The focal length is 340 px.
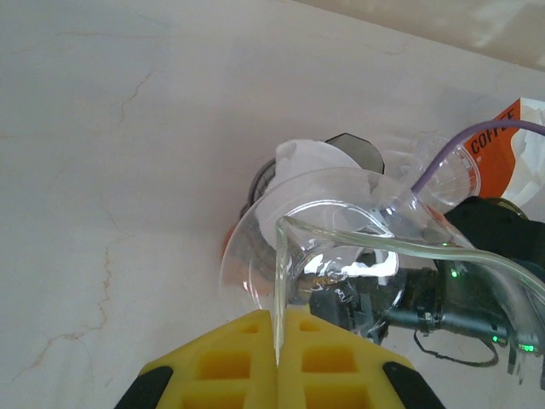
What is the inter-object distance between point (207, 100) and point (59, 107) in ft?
0.600

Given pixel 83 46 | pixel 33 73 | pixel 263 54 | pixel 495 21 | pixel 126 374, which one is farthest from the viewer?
pixel 495 21

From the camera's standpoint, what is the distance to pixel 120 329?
1.127 feet

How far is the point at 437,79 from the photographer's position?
0.632 meters

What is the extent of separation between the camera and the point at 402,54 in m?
0.628

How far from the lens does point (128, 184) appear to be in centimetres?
39.7

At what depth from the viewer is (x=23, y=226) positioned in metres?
0.350

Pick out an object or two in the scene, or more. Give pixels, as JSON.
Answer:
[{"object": "clear glass vessel", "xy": [255, 256]}]

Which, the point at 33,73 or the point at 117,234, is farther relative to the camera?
the point at 33,73

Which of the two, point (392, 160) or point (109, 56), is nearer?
point (109, 56)

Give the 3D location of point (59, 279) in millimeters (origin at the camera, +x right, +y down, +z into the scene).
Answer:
(-221, 78, 343)

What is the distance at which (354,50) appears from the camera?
23.33 inches

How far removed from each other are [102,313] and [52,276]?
64 mm

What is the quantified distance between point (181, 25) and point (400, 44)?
1.335ft

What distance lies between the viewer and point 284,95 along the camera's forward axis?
0.512 meters

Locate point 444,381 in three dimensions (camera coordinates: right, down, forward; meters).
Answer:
(0.216, 0.224, 0.418)

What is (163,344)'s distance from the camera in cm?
35.0

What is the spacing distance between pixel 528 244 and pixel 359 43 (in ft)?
1.653
